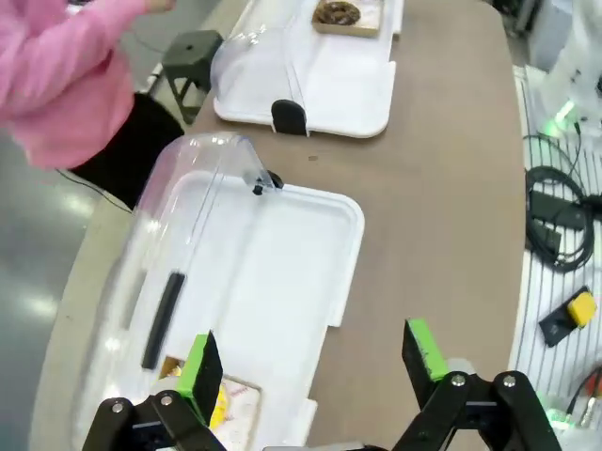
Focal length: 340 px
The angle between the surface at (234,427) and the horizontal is 8 degrees.
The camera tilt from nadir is 21 degrees.
